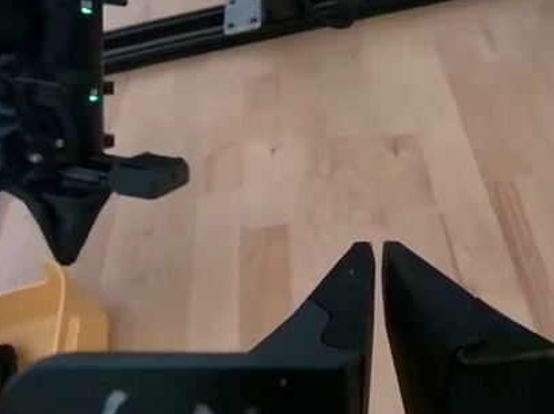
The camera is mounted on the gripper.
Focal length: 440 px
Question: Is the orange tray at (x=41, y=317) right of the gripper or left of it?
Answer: left

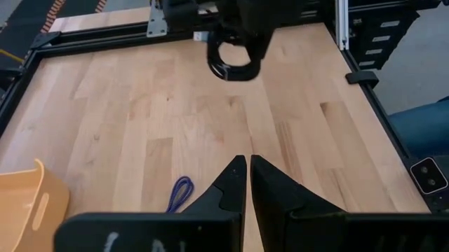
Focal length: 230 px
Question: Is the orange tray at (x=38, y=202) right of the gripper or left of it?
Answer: left

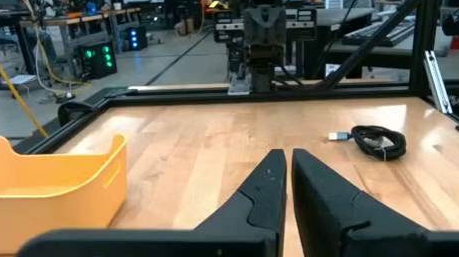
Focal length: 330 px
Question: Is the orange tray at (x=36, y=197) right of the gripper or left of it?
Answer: left

